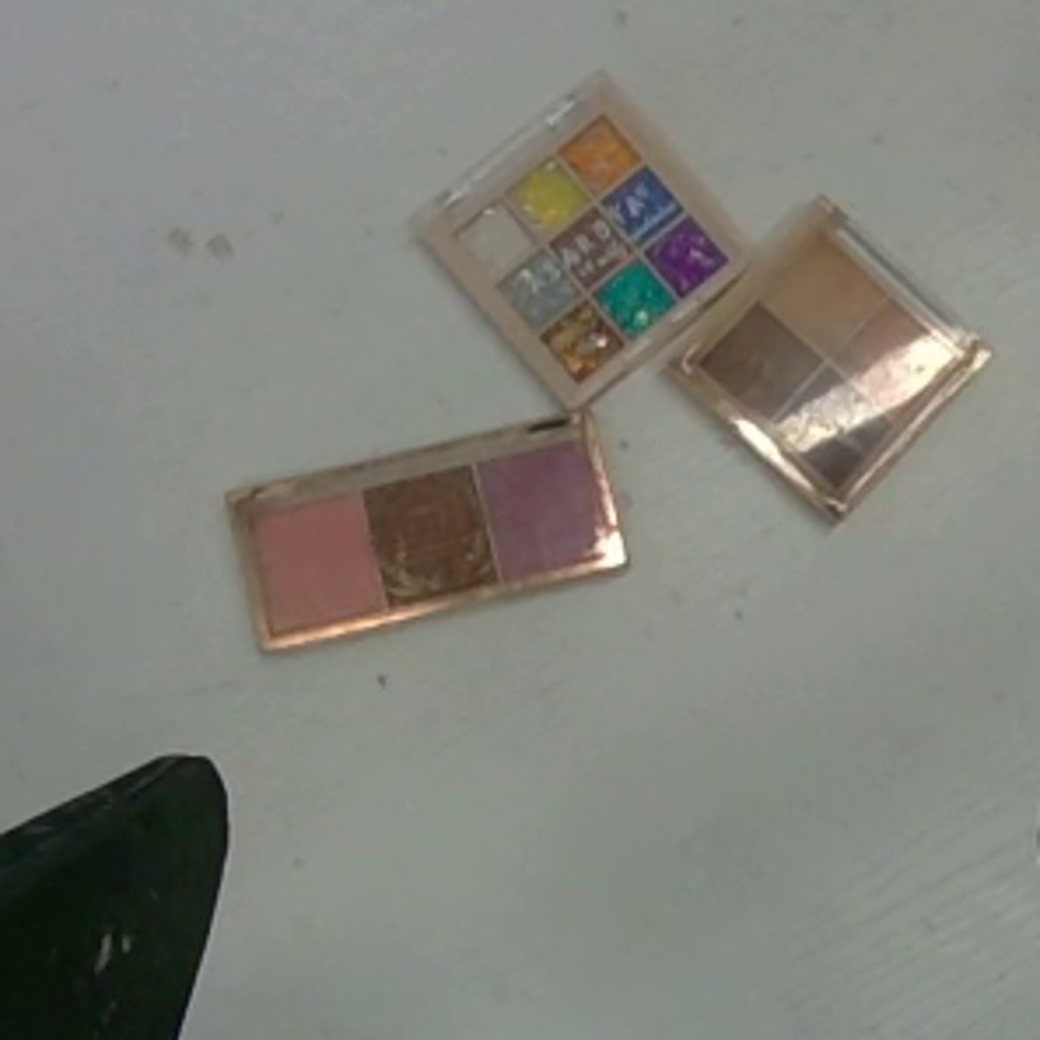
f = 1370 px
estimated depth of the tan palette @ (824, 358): 39.1 centimetres
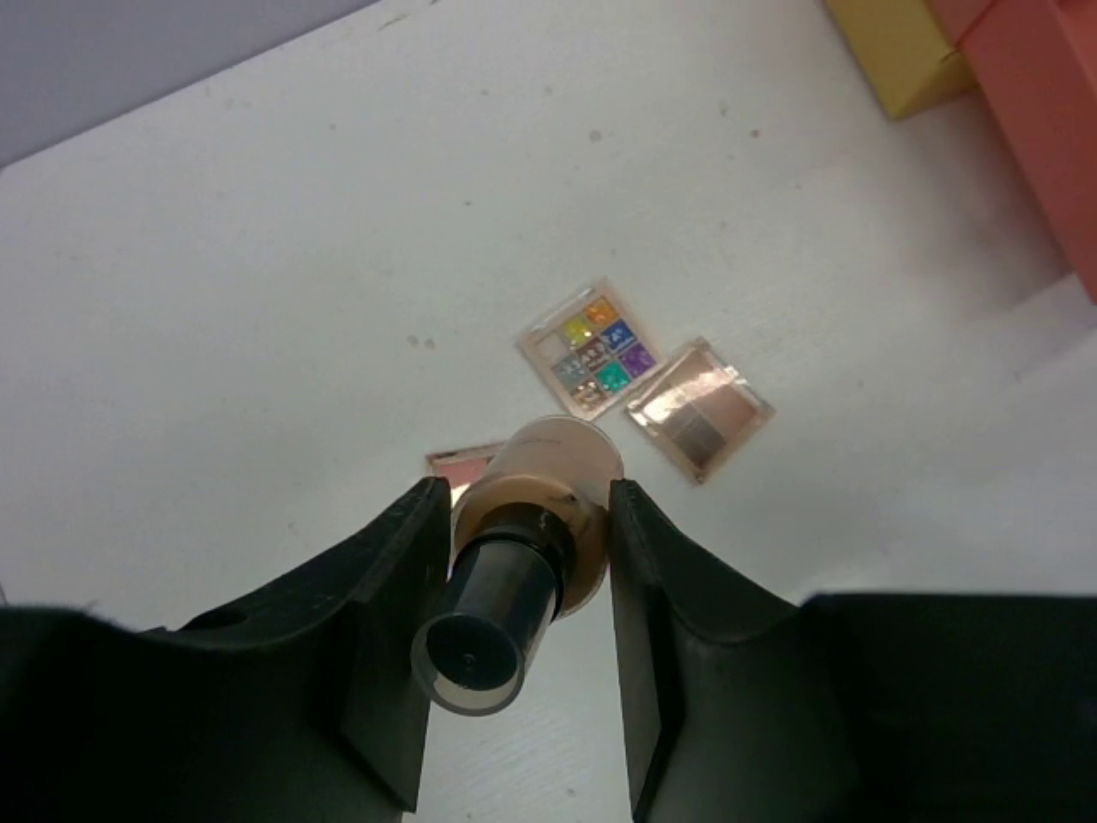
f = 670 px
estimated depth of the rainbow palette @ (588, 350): 42.2 centimetres
